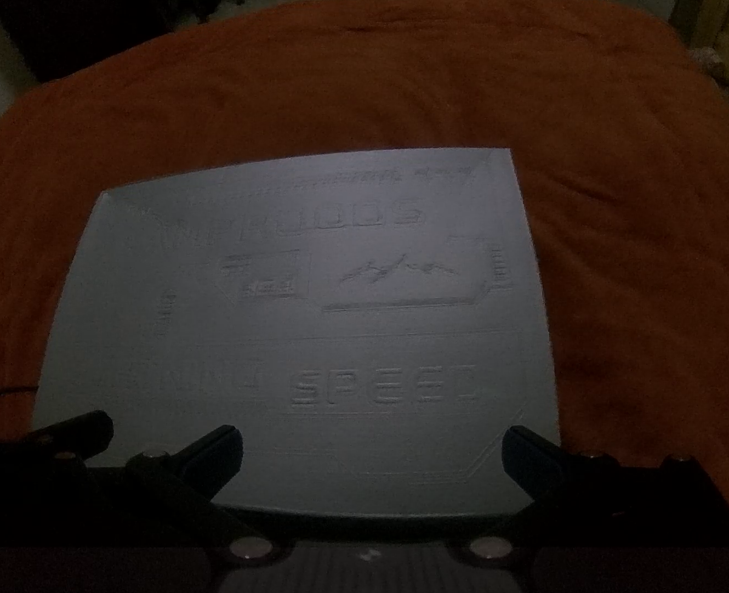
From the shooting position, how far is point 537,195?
0.426 metres

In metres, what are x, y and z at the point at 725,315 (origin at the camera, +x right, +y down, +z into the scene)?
(0.403, 0.007, 0.328)

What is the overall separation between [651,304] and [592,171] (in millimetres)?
185

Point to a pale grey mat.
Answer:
(296,325)

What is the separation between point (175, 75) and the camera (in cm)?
66.9

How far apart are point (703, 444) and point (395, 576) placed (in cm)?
40.1

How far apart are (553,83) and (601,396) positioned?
479 mm

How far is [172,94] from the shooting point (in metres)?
0.635

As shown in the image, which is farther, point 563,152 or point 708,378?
point 563,152

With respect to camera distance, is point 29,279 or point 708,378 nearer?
point 708,378

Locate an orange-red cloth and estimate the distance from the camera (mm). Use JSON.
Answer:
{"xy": [620, 195], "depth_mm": 416}

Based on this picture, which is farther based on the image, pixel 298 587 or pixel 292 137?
pixel 292 137

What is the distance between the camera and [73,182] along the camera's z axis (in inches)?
22.31

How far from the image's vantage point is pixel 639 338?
1.092 feet

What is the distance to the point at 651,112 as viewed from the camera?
48.8cm

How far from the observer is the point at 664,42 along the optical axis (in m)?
0.596

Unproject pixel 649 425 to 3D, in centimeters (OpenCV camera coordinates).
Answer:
(25.9, 11.0, 29.4)

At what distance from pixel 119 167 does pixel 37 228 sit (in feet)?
0.609

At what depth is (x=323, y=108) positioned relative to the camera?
1.769 feet
